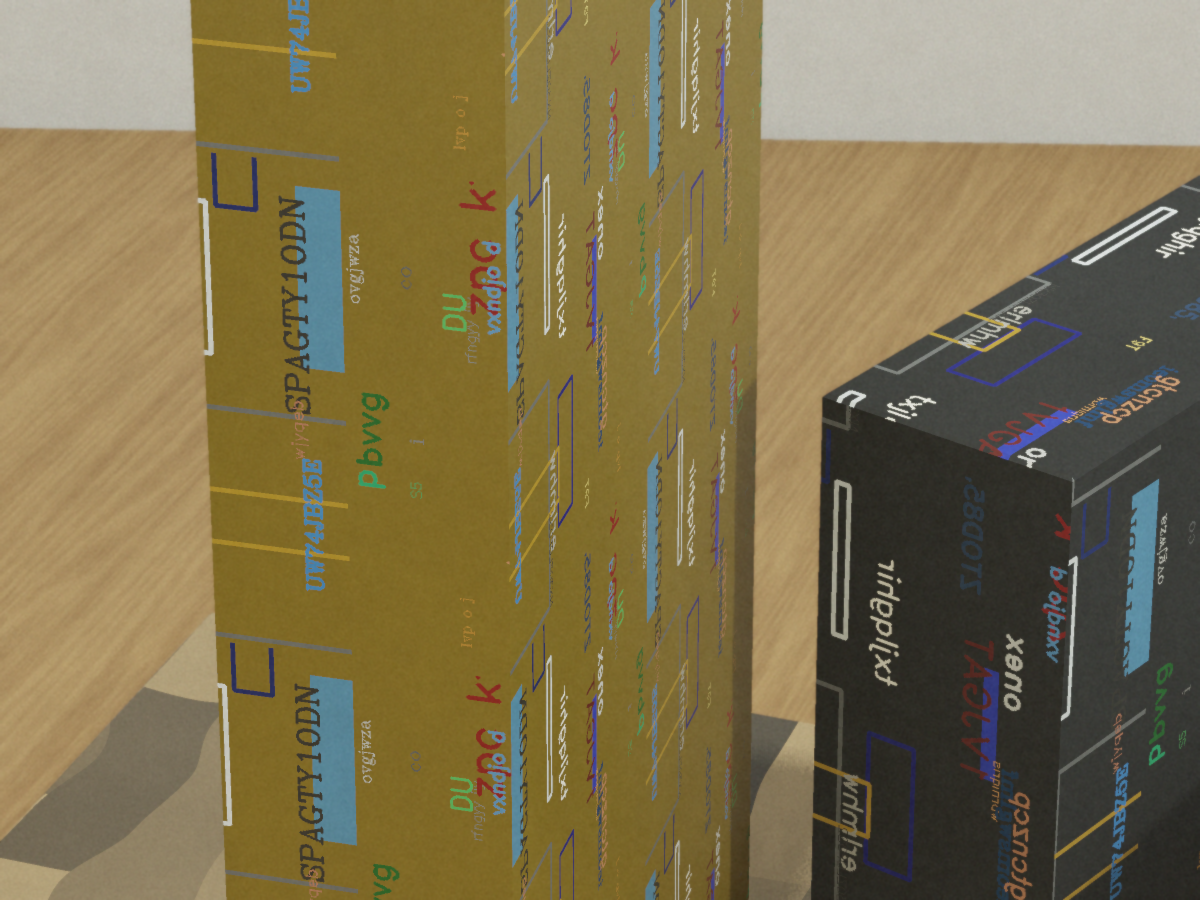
the spot at pixel (866, 763) further than 2.2 m from cam Answer: no
How far off is the spot at pixel (810, 441) from whoever took this picture? Use m. Answer: 3.08
What is the distance between the camera and the spot at pixel (500, 283)? Use m. Answer: 0.85
